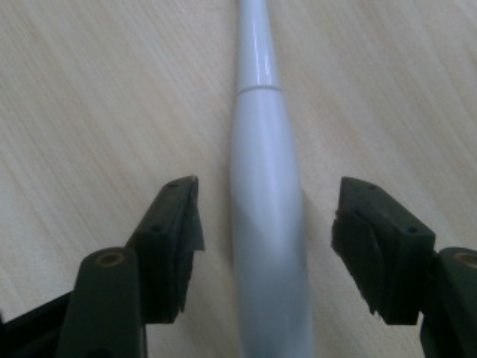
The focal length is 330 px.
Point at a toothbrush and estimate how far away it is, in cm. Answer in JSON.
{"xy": [267, 215], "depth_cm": 9.2}
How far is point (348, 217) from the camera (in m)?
0.088
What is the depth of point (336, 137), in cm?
13.1
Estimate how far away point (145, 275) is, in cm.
6.8
